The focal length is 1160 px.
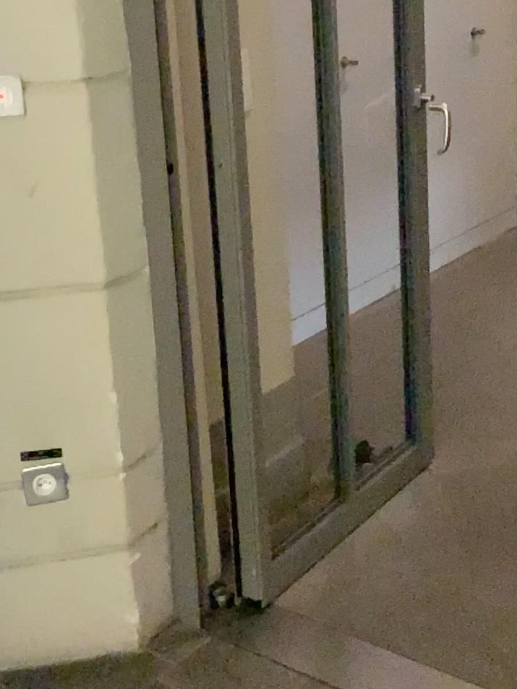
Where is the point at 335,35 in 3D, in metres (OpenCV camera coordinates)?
(0.22, -0.86, 3.16)

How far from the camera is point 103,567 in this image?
98.6 inches

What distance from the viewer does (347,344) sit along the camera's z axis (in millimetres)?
2875

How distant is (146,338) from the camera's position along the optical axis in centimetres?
241

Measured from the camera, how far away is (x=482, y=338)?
411 cm

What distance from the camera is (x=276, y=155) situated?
2821mm

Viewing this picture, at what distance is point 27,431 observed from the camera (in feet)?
7.79

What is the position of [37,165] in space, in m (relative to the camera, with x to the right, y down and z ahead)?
(-0.42, -0.34, 2.20)

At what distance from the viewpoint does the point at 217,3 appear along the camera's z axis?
87.6 inches

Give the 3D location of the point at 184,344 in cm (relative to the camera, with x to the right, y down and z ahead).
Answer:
(-16, 0, 248)

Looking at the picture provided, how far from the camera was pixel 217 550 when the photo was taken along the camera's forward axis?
2.61 metres

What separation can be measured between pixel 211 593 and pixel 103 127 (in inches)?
42.1

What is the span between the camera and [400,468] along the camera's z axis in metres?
3.20
